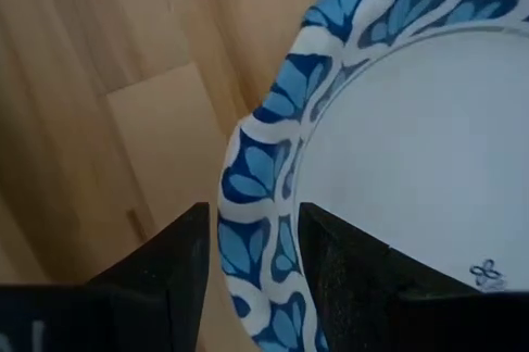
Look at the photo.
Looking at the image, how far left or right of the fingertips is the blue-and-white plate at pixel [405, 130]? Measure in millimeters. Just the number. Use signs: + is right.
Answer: 60
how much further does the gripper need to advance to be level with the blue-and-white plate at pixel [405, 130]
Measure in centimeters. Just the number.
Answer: 3.7
